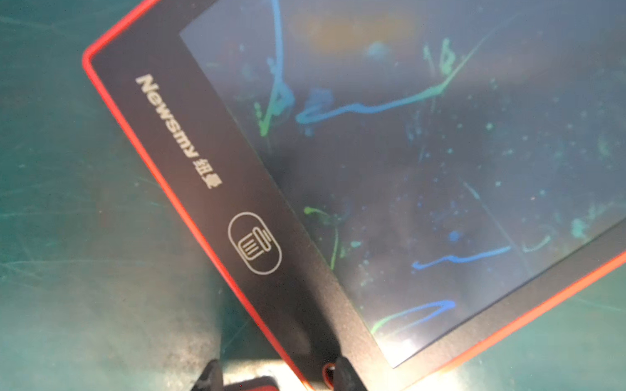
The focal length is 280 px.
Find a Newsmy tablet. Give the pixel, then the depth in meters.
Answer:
[401, 151], 0.092 meters

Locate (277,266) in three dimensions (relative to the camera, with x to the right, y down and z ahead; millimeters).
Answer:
(-12, 22, 91)

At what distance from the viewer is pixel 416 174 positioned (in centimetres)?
9.3

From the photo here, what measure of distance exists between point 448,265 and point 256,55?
0.087 m

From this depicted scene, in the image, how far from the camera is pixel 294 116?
87mm

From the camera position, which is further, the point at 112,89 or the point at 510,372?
the point at 510,372

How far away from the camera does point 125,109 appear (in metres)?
0.081

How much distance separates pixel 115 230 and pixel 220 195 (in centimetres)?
3.7

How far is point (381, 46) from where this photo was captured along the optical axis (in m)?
0.088

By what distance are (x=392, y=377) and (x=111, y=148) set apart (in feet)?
0.388

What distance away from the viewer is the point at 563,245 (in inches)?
3.99

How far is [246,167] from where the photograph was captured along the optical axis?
8.6cm

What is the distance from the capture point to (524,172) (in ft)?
0.319

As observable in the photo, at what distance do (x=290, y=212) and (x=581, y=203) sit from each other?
3.64 inches

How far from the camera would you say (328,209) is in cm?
9.1

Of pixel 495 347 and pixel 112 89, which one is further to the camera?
pixel 495 347

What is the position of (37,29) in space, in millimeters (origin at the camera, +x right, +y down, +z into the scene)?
(-84, -48, 76)
